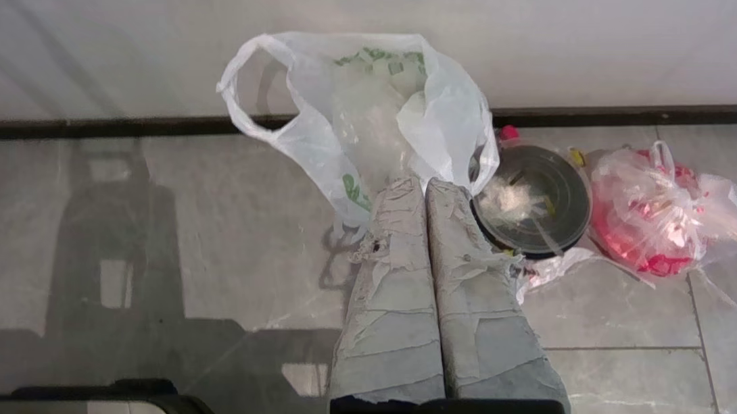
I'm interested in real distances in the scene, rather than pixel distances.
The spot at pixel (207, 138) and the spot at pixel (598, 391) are 73 cm apart.
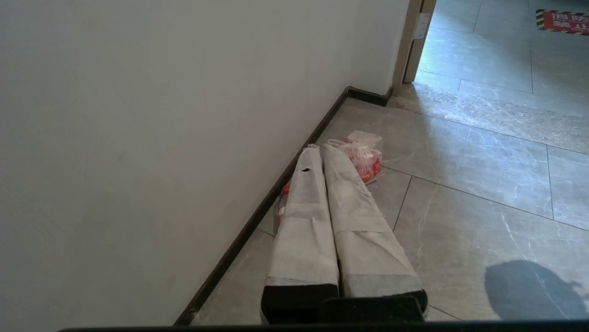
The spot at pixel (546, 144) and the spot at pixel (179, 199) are 128 cm apart.
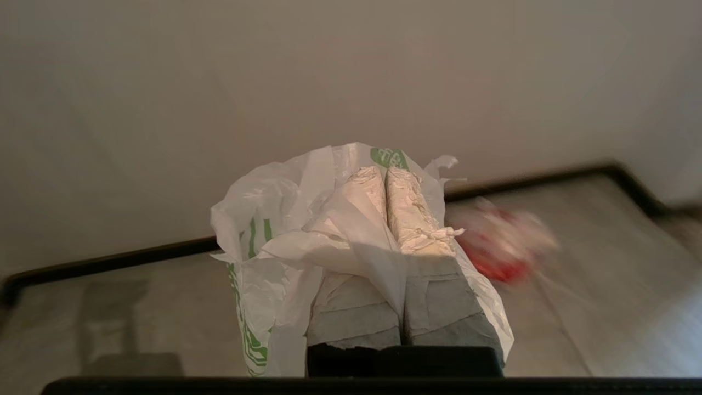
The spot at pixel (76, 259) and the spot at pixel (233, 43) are 71 cm apart.
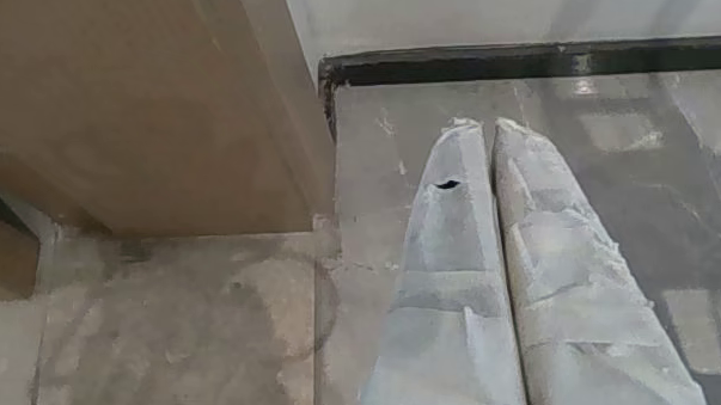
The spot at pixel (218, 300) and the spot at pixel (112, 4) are 37 cm apart.
